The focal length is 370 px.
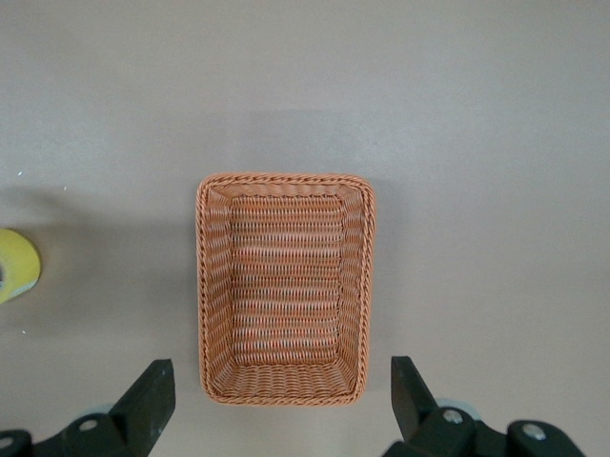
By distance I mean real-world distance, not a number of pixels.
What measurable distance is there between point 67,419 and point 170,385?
2.029 ft

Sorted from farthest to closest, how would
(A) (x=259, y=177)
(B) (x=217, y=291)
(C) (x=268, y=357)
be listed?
1. (C) (x=268, y=357)
2. (B) (x=217, y=291)
3. (A) (x=259, y=177)

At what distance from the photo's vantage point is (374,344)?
588 millimetres

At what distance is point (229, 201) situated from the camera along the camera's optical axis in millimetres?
550

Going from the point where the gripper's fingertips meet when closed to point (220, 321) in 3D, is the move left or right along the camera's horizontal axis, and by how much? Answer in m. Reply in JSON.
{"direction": "left", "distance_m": 0.121}

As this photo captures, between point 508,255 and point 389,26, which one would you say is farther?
point 508,255

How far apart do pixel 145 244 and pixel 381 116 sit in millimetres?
404

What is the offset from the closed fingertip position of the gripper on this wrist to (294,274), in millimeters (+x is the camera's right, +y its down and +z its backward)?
(-10, 9, -407)

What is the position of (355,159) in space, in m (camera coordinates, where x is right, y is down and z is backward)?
(0.070, -0.104, -0.546)

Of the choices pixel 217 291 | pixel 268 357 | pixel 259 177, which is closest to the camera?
pixel 259 177

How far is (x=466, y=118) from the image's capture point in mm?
536

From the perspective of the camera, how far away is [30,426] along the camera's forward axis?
604 mm

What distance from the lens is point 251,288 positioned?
0.574m

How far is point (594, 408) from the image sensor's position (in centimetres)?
60.5

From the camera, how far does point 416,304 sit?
0.579m

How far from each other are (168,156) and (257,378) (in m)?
0.367

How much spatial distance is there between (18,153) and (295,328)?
1.623 feet

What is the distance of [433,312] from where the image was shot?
581mm

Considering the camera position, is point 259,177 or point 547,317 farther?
point 547,317

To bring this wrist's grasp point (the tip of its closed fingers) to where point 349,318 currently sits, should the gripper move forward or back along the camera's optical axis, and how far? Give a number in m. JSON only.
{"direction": "forward", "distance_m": 0.391}

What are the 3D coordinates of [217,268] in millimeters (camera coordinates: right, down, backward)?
(-132, 58, -544)

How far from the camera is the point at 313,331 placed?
0.586 metres

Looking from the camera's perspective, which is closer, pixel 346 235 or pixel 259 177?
pixel 259 177

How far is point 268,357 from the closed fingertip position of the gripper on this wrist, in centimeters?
45.7

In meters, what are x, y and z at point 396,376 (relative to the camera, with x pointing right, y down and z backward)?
(0.033, 0.055, -0.137)

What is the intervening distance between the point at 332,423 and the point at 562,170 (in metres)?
0.536

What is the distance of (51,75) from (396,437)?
77.6 centimetres
